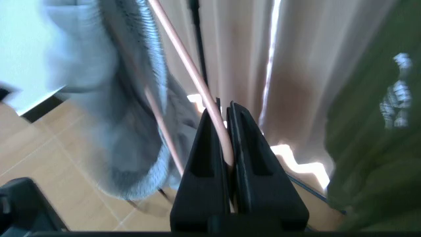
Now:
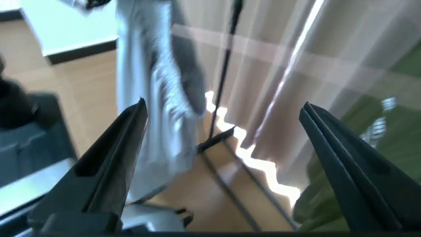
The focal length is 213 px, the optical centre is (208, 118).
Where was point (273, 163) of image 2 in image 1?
[287, 145]
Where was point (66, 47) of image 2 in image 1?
[38, 99]
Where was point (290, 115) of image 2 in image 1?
[290, 91]
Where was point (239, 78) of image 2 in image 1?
[222, 73]
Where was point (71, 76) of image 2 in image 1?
[55, 126]
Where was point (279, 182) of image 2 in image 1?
[298, 163]
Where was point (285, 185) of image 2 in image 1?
[306, 164]
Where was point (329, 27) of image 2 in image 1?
out of view
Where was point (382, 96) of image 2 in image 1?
[391, 50]
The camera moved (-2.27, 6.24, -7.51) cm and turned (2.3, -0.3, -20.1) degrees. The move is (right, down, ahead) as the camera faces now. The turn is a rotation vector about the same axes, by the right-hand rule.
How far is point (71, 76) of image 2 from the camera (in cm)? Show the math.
In image 1: (55, 126)
Lens distortion: small
With the camera's turn undone = (55, 126) rotated by (-2.3, 0.3, 20.1) degrees = (62, 82)
Parallax in x = 62 − 71 = -9 px, too small to triangulate
Depth by eye ≈ 162.5 cm
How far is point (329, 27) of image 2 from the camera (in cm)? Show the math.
In image 1: out of view, so can't triangulate
Depth by eye ≈ 54.8 cm
